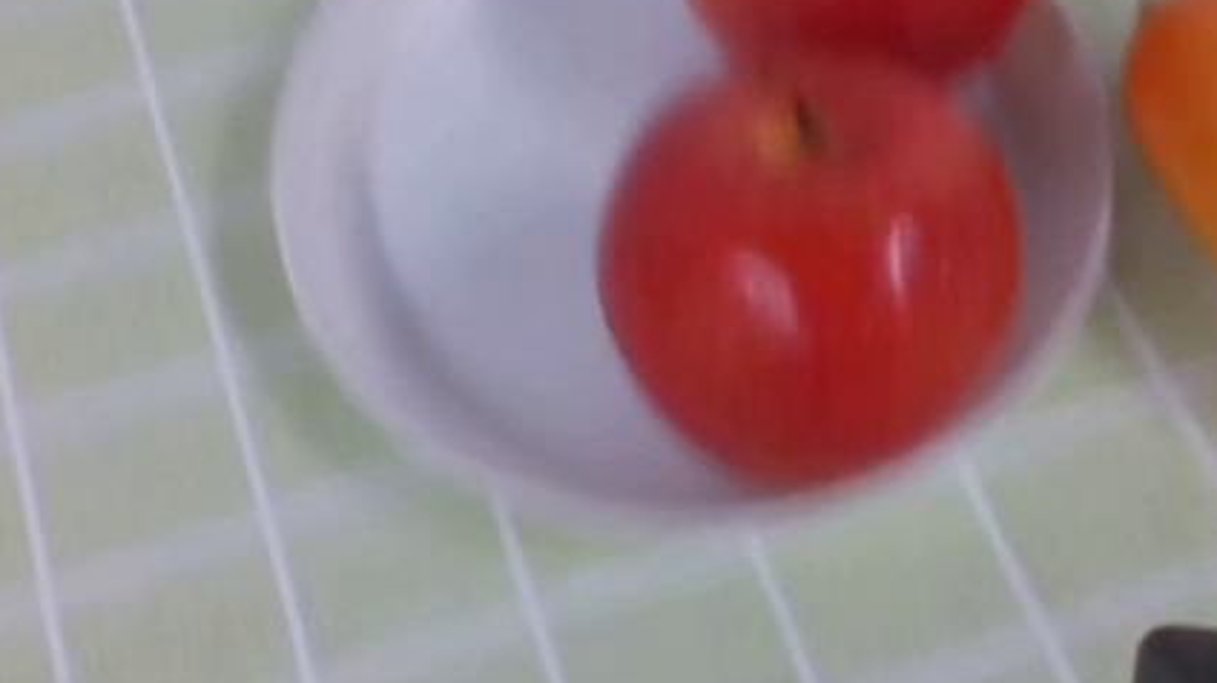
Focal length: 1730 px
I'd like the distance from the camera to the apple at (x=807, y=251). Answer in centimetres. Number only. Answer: 30.9
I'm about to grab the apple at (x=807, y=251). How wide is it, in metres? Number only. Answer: 0.080
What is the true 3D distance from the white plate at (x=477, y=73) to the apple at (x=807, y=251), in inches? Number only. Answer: 5.5
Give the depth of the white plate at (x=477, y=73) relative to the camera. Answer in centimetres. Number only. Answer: 42.1
